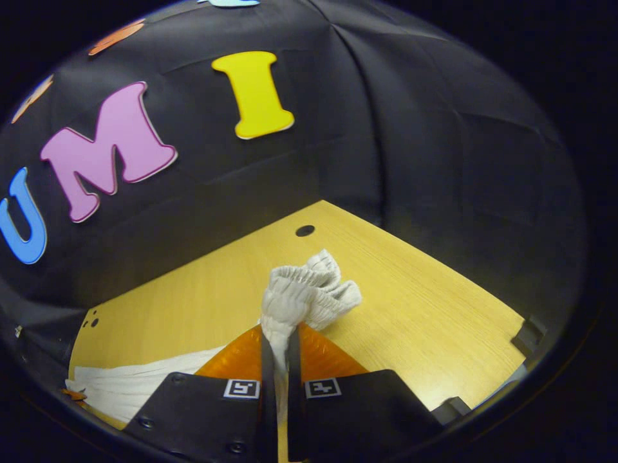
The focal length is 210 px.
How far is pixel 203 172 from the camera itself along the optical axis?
1.472ft

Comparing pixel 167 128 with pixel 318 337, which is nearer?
pixel 318 337

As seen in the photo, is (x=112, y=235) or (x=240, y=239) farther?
(x=240, y=239)

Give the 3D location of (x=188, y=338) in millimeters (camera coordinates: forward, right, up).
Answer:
(303, -227, -241)

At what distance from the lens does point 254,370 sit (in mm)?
76

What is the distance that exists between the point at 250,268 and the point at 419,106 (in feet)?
2.412

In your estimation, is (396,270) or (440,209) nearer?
(396,270)

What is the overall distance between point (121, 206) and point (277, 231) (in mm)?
459

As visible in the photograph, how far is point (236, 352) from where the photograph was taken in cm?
9.1

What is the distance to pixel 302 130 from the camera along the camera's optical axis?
1.704 ft

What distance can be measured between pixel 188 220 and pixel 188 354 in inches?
15.60

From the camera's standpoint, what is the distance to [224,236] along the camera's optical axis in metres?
0.591

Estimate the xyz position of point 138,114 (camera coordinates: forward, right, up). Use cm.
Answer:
(27.3, -37.1, 31.6)

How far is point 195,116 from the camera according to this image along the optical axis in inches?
14.08

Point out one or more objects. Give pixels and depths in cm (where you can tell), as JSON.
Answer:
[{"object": "gathered waist", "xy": [303, 289]}, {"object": "table", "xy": [412, 315], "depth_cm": 25.9}]

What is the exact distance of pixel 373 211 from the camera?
2.437 feet

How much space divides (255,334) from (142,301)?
0.583 m

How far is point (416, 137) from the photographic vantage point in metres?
0.516
